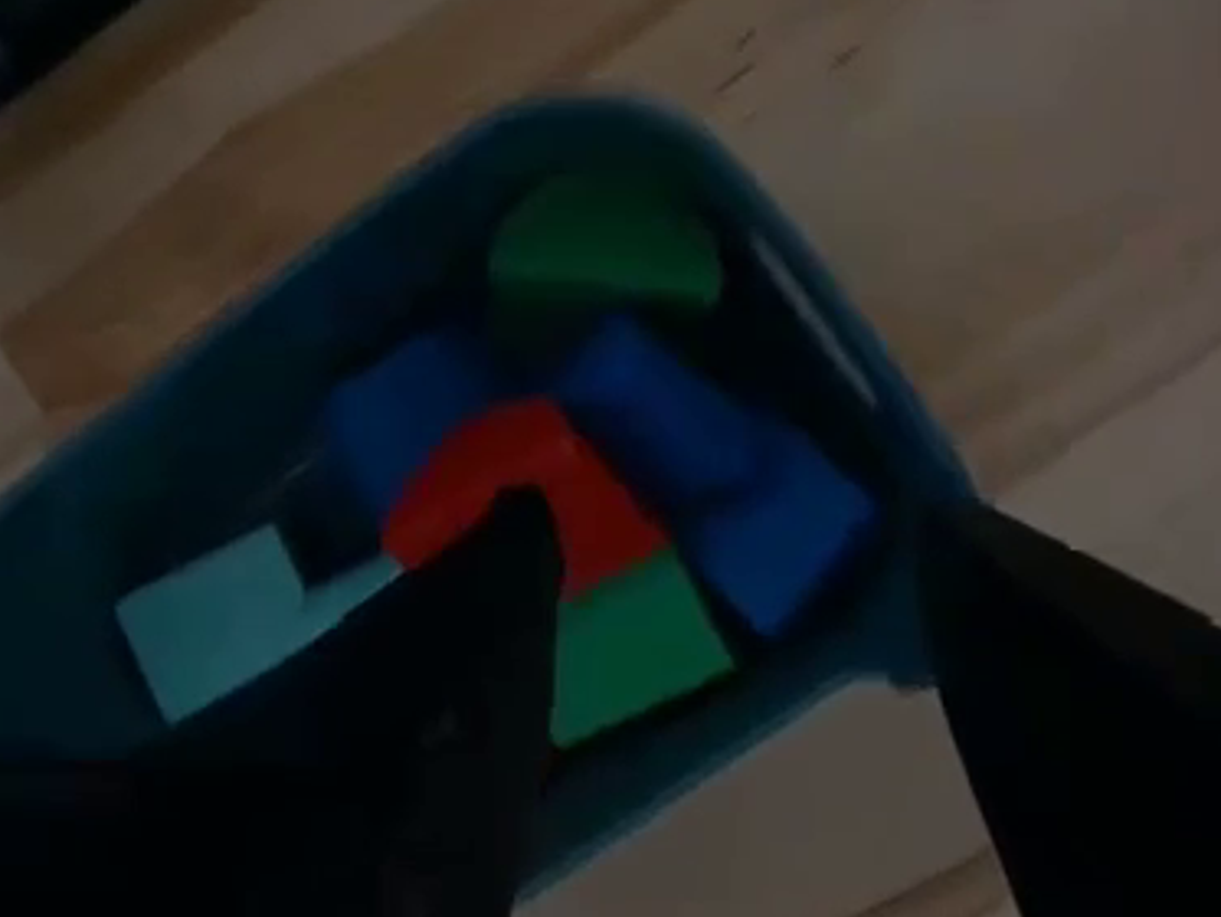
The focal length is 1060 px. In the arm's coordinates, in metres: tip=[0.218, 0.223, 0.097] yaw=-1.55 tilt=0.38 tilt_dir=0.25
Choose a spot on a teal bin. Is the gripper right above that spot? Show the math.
Teal bin: pixel (21, 682)
Where the gripper would land: (759, 486)
Gap right in the image ~ -0.125 m
Gap up in the image ~ -0.032 m
Image right, in the arm's axes = (cos(yaw), sin(yaw)) = (cos(-1.55), sin(-1.55)) = (0.021, -1.000)
Image up, in the arm's axes = (-sin(yaw), cos(yaw)) = (1.000, 0.021)
Move = gap right * image right + gap up * image up = -0.125 * (0.021, -1.000) + (-0.032) * (1.000, 0.021) = (-0.035, 0.124) m
New position = tip + move = (0.218, 0.223) + (-0.035, 0.124) = (0.183, 0.347) m
Distance to move = sqrt((-0.035)**2 + 0.124**2) = 0.129 m
Lined up (within 0.02 m)? 0.129 >= 0.02, so no
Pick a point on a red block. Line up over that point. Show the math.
Red block: pixel (515, 447)
Where the gripper would land: (759, 486)
Gap right in the image ~ -0.039 m
Gap up in the image ~ 0.008 m
Image right, in the arm's axes = (cos(yaw), sin(yaw)) = (cos(-1.55), sin(-1.55)) = (0.021, -1.000)
Image up, in the arm's axes = (-sin(yaw), cos(yaw)) = (1.000, 0.021)
Move = gap right * image right + gap up * image up = -0.039 * (0.021, -1.000) + 0.008 * (1.000, 0.021) = (0.007, 0.039) m
New position = tip + move = (0.218, 0.223) + (0.007, 0.039) = (0.225, 0.262) m
Distance to move = sqrt(0.007**2 + 0.039**2) = 0.040 m
Already lined up (within 0.02 m)? 0.040 >= 0.02, so no
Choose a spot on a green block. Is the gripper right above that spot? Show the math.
Green block: pixel (639, 650)
Where the gripper would land: (759, 486)
Gap right in the image ~ -0.021 m
Gap up in the image ~ -0.029 m
Image right, in the arm's axes = (cos(yaw), sin(yaw)) = (cos(-1.55), sin(-1.55)) = (0.021, -1.000)
Image up, in the arm's axes = (-sin(yaw), cos(yaw)) = (1.000, 0.021)
Move = gap right * image right + gap up * image up = -0.021 * (0.021, -1.000) + (-0.029) * (1.000, 0.021) = (-0.029, 0.020) m
New position = tip + move = (0.218, 0.223) + (-0.029, 0.020) = (0.189, 0.243) m
Distance to move = sqrt((-0.029)**2 + 0.020**2) = 0.035 m
Lined up (within 0.02 m)? 0.035 >= 0.02, so no
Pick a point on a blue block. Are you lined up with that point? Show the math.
Blue block: pixel (770, 545)
Where the gripper would land: (759, 486)
Gap right in the image ~ 0.002 m
Gap up in the image ~ -0.010 m
Image right, in the arm's axes = (cos(yaw), sin(yaw)) = (cos(-1.55), sin(-1.55)) = (0.021, -1.000)
Image up, in the arm's axes = (-sin(yaw), cos(yaw)) = (1.000, 0.021)
Move = gap right * image right + gap up * image up = 0.002 * (0.021, -1.000) + (-0.010) * (1.000, 0.021) = (-0.010, -0.002) m
New position = tip + move = (0.218, 0.223) + (-0.010, -0.002) = (0.208, 0.221) m
Distance to move = sqrt((-0.010)**2 + (-0.002)**2) = 0.010 m
Lined up (within 0.02 m)? 0.010 < 0.02, so yes
